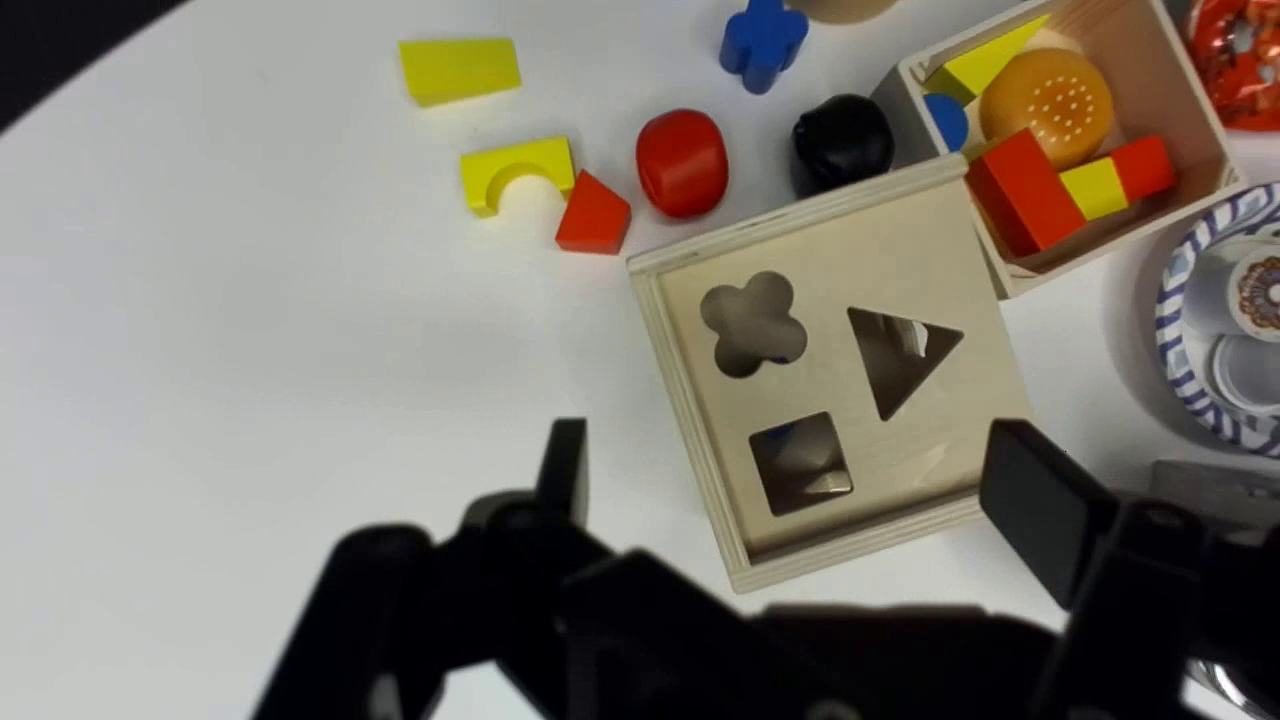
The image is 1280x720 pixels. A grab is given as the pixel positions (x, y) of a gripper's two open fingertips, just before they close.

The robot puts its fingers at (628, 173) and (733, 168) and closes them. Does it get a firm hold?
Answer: Yes

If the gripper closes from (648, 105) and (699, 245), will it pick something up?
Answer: No

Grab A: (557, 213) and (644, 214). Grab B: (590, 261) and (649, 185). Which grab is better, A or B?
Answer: A

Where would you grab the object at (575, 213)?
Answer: [[563, 265], [622, 190]]

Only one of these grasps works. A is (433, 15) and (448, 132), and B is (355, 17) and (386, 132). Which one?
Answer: A

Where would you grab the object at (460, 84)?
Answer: [[428, 14], [450, 134]]

